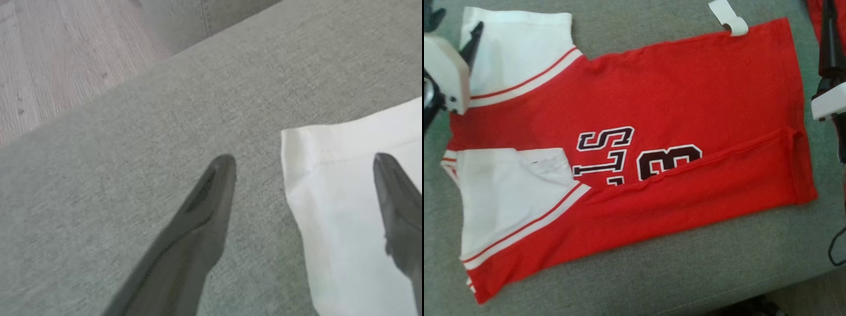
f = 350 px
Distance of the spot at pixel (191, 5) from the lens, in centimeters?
32.2 centimetres.
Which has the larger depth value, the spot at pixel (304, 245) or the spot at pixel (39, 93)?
The spot at pixel (39, 93).
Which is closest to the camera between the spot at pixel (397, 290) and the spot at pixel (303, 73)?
The spot at pixel (397, 290).
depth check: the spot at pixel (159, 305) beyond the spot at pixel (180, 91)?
Nope.
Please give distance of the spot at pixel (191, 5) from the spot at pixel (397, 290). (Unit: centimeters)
29.6 centimetres.
